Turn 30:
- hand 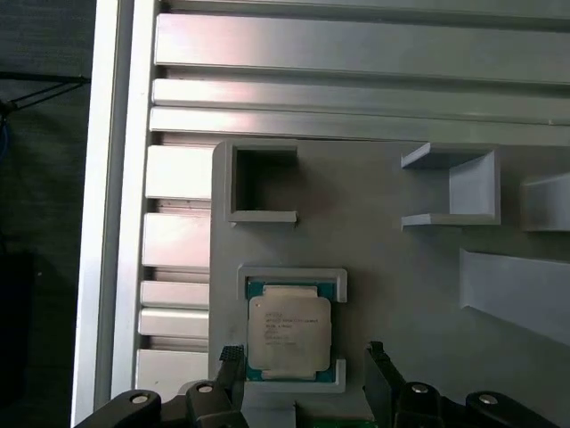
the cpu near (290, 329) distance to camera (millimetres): 182
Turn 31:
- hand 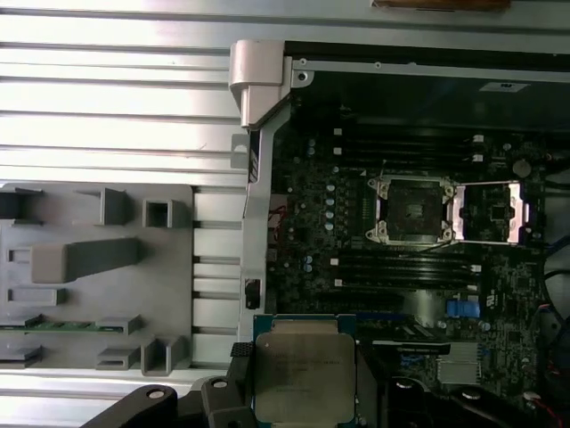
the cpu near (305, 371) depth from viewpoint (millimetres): 149
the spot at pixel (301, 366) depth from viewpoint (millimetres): 149
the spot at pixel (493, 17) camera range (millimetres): 407
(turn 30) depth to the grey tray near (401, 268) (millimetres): 198
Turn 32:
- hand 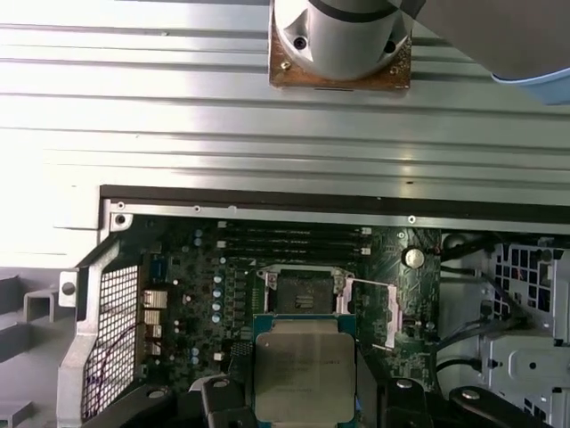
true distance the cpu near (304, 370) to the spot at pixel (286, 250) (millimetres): 226
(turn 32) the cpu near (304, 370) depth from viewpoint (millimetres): 149
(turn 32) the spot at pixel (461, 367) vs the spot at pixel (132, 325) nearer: spot at pixel (132, 325)
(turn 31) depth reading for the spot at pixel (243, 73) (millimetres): 234
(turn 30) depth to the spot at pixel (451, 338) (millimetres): 197
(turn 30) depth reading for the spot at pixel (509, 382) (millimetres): 197
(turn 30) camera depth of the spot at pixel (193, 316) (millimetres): 206
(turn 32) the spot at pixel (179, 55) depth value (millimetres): 405
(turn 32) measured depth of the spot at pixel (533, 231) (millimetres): 225
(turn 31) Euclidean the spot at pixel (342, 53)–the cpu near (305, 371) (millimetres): 195
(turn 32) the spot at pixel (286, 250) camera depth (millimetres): 373
